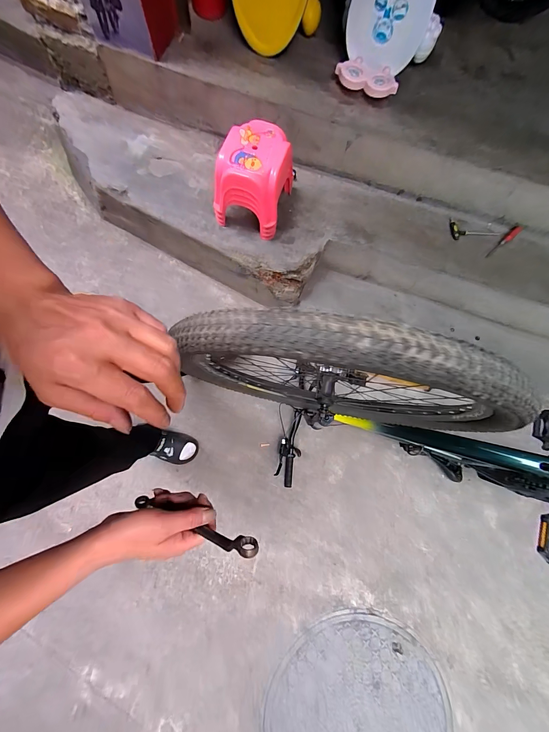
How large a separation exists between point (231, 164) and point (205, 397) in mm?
872

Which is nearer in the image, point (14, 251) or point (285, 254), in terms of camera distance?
point (14, 251)

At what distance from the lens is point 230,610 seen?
3.669ft

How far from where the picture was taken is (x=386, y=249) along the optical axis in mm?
1194

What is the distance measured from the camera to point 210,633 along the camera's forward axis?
1.11 m

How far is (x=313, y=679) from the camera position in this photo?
43.16 inches

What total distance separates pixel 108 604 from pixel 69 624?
0.434ft

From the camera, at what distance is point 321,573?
46.25 inches

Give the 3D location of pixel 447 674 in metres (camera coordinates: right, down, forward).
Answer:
(0.636, 1.136, 1.094)

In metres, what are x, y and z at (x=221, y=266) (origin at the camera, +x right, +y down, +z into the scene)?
(-0.226, -0.428, 1.276)

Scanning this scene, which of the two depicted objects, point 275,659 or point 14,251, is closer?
point 14,251

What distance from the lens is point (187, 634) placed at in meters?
1.11

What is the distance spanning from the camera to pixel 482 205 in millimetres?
1202

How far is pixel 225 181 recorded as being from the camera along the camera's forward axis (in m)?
0.98

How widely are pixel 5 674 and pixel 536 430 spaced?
1.92 meters

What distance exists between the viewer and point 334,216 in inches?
50.48

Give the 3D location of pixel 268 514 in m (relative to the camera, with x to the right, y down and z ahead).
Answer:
(-0.023, 0.606, 1.212)

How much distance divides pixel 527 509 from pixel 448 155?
1.47m

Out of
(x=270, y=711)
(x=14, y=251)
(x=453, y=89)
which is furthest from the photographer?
(x=453, y=89)

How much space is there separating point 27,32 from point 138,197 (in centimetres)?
103.8

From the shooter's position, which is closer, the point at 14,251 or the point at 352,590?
the point at 14,251

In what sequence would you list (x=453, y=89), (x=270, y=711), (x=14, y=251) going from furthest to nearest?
(x=453, y=89) > (x=270, y=711) > (x=14, y=251)

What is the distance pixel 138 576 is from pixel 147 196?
1464mm
